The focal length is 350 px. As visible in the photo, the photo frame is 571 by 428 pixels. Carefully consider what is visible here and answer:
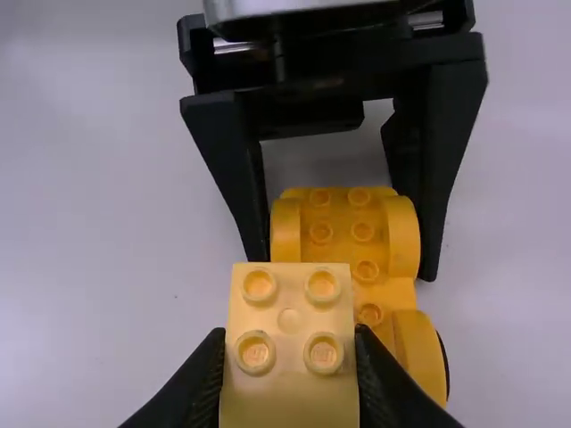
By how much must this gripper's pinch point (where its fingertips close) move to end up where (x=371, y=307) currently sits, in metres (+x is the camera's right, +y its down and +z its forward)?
(0.030, -0.003, 0.030)

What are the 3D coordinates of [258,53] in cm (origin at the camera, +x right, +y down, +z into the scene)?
(-1.0, -5.7, 12.2)

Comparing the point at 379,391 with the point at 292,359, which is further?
the point at 292,359

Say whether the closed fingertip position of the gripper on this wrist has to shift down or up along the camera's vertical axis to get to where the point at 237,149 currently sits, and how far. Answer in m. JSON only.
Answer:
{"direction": "up", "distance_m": 0.058}

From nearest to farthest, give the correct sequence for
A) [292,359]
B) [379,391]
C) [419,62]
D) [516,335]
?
1. [379,391]
2. [292,359]
3. [419,62]
4. [516,335]

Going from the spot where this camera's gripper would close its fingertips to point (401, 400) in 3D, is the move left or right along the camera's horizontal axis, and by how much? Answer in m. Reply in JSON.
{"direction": "right", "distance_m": 0.018}

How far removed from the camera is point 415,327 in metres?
0.11

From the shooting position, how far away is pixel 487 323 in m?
0.14

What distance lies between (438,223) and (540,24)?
0.19m

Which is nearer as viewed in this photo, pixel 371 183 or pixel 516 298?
pixel 516 298

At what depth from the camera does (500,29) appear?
22.1 centimetres

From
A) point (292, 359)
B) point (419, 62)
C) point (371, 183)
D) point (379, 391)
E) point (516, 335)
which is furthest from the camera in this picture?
point (371, 183)

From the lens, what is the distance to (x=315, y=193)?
0.14 meters

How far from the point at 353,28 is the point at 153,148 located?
133 millimetres

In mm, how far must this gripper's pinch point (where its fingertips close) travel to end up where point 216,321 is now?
61

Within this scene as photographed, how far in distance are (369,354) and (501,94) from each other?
18.8 centimetres

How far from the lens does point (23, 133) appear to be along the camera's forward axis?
0.694 ft

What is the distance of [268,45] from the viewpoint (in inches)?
4.57

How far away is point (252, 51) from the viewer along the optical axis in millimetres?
120

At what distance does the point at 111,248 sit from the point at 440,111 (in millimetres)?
154

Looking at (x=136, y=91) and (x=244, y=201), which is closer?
(x=244, y=201)

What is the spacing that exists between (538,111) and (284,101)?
0.481 ft

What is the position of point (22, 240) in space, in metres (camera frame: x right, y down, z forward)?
(-0.133, 0.011, 0.175)

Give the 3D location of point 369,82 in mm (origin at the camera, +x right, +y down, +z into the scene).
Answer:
(30, -49, 125)

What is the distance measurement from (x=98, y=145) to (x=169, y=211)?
0.07 m

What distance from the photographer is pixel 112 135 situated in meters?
0.20

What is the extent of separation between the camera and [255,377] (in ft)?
0.28
